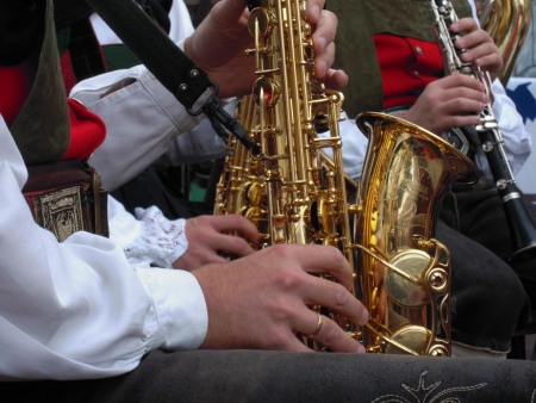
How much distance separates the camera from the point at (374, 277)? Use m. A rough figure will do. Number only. 1.3
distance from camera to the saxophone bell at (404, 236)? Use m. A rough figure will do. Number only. 1.3
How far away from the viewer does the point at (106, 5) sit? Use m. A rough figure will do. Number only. 1.2
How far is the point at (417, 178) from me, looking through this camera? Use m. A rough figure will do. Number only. 1.3
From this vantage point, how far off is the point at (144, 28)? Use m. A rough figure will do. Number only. 1.3
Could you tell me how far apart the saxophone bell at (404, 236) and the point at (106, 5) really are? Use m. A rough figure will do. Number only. 0.5
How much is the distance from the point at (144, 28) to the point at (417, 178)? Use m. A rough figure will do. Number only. 0.4
